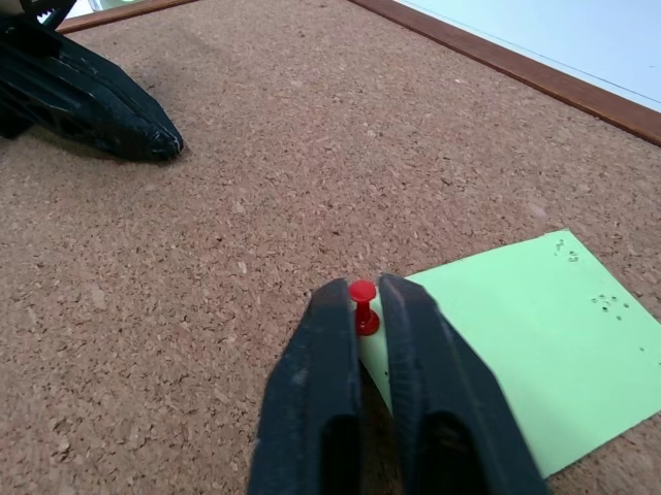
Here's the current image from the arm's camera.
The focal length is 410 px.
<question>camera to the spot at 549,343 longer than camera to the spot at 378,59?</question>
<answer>No</answer>
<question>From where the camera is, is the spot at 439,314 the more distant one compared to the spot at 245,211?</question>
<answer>No</answer>
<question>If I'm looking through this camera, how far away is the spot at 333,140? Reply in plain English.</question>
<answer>It's roughly 157 mm from the lens.</answer>
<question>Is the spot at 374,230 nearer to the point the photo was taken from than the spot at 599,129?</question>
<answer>Yes</answer>
